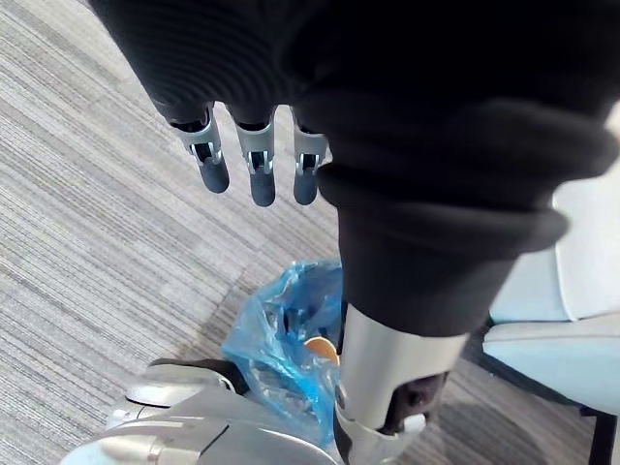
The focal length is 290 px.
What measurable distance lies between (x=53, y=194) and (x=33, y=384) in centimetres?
32.4

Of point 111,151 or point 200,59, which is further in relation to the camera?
point 111,151

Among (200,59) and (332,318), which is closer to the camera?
(200,59)

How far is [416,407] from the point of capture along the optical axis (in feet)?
0.265

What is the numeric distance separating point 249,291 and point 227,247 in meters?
0.104

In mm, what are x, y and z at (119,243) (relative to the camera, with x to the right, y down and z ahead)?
(-370, 2, 551)

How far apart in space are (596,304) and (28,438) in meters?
0.913

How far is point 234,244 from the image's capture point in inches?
24.62

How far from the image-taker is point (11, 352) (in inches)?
18.00

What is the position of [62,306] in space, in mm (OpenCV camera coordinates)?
(-432, 108, 497)

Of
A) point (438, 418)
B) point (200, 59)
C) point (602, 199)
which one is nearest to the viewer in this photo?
point (200, 59)

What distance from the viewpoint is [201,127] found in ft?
0.404

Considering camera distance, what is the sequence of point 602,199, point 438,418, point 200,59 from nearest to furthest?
point 200,59
point 602,199
point 438,418

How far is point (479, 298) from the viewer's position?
63 mm

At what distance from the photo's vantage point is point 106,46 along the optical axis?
644 millimetres

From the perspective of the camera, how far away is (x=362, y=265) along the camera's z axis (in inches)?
2.62

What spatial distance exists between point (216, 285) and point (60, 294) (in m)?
0.252

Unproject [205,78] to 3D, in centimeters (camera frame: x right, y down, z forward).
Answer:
(-2.7, -4.0, 7.1)

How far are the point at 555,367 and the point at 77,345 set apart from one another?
85.2cm

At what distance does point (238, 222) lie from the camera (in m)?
0.640

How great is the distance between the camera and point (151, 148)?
0.617m

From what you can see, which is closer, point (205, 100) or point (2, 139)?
point (205, 100)

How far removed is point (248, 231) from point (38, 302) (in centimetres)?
37.3
